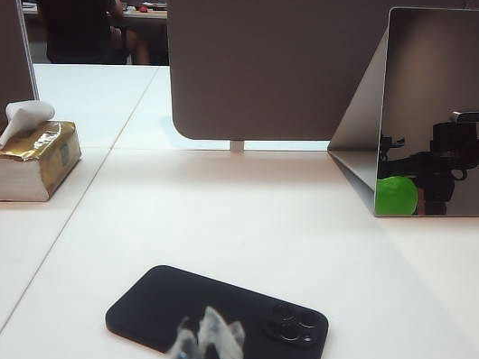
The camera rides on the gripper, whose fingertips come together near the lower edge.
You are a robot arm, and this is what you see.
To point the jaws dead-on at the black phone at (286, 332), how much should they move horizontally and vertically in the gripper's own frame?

Right: 4.3 cm and down: 15.8 cm.

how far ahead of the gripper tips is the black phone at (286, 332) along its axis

15.2 cm.

